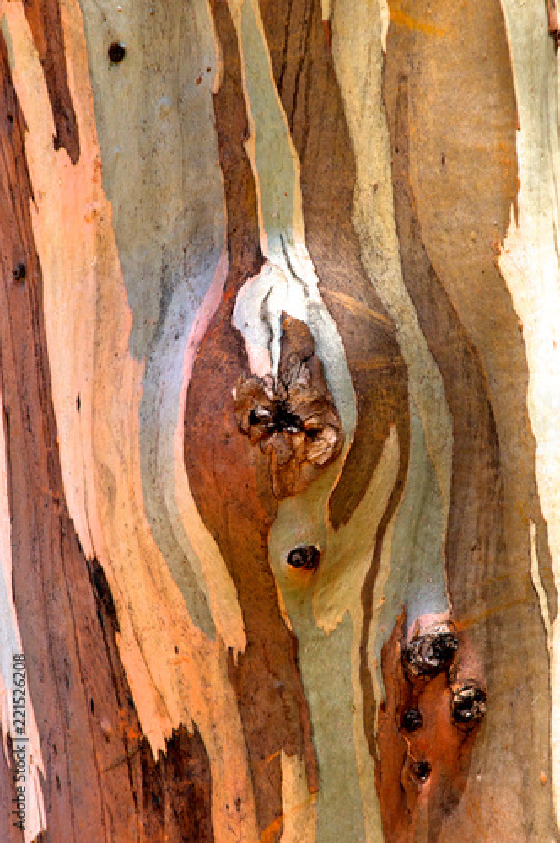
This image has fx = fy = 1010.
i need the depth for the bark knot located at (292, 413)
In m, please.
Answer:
0.548m
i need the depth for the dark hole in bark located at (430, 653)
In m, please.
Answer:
0.579m
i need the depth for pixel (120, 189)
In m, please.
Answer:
0.595m
